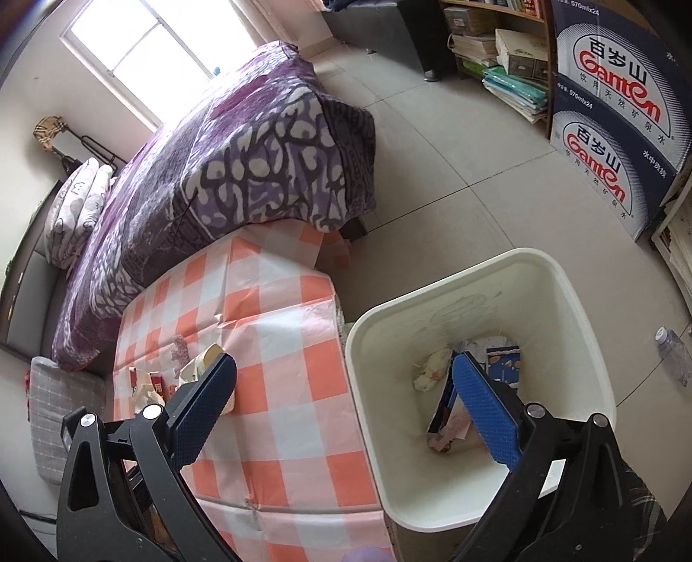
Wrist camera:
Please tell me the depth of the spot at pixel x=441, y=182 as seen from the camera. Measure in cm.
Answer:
60.3 cm from the camera.
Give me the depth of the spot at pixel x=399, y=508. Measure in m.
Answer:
Depth: 0.168 m.
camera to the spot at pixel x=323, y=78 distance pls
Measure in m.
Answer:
Roughly 1.217 m.
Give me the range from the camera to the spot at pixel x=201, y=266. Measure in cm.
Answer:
Depth: 40.7 cm.
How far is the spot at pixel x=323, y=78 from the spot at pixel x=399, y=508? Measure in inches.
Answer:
Around 68.8 in, point to point.
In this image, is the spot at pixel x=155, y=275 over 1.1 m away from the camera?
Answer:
no
